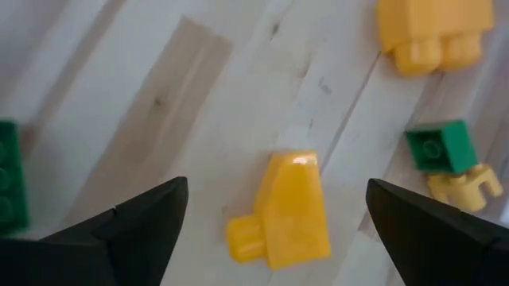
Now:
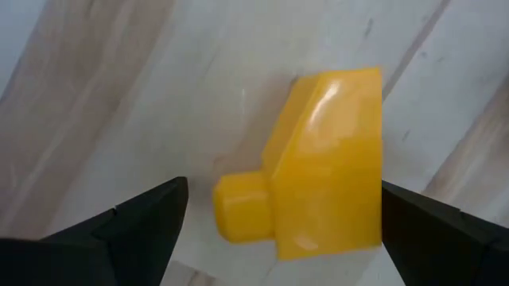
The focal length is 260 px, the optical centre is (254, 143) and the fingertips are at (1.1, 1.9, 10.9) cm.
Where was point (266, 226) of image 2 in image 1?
[261, 248]
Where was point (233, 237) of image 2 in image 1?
[240, 258]
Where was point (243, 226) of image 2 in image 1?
[246, 250]
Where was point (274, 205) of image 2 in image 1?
[264, 235]
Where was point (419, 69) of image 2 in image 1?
[345, 143]
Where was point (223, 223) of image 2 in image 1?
[233, 250]
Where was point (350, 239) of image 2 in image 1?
[314, 252]
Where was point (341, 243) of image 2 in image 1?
[309, 254]
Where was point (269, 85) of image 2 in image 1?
[256, 158]
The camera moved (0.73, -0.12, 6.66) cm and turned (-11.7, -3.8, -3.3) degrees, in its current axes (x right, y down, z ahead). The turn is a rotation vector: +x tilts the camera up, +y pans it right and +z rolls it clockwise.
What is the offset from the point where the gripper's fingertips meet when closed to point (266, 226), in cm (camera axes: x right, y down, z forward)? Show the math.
In image 1: (261, 248)
Lens distortion: small
Without the rotation = (261, 248) rotated by (11.7, 3.8, 3.3) degrees = (273, 191)
Shift in y = 191 − 226 = -35 px
Pixels from centre = 191 − 143 = 48 px
Depth = (focal length × move down − pixels from centre × move ahead) ÷ shift = (260 × (-0.12) − 48 × 6.66) ÷ (-35) = (-31.2 − 319.68) ÷ (-35) = -350.88 ÷ (-35) = 10.0 cm
Right of the camera = (x − centre x) × depth ÷ focal length = (266 − 254) × 10.0 ÷ 260 = 0.5 cm
Down from the camera = (y − centre y) × depth ÷ focal length = (226 − 143) × 10.0 ÷ 260 = 3.2 cm
Offset = (right, down, depth) − fingertips = (0.5, 3.2, 10.0) − (1.1, 1.9, 10.9) = (-0.6, 1.3, -0.9) cm
If I closed now, would that point be between the fingertips? yes
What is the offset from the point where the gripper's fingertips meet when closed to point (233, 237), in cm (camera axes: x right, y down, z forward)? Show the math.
In image 1: (240, 258)
Lens distortion: small
Without the rotation = (240, 258) rotated by (11.7, 3.8, 3.3) degrees = (253, 198)
Shift in y = 198 − 237 = -39 px
Pixels from centre = 198 − 143 = 55 px
Depth = (focal length × move down − pixels from centre × move ahead) ÷ shift = (260 × (-0.12) − 55 × 6.66) ÷ (-39) = (-31.2 − 366.3) ÷ (-39) = -397.5 ÷ (-39) = 10.2 cm
Right of the camera = (x − centre x) × depth ÷ focal length = (233 − 254) × 10.2 ÷ 260 = -0.8 cm
Down from the camera = (y − centre y) × depth ÷ focal length = (237 − 143) × 10.2 ÷ 260 = 3.7 cm
Offset = (right, down, depth) − fingertips = (-0.8, 3.7, 10.2) − (1.1, 1.9, 10.9) = (-1.9, 1.8, -0.7) cm
If I closed now, would that point be between the fingertips? maybe
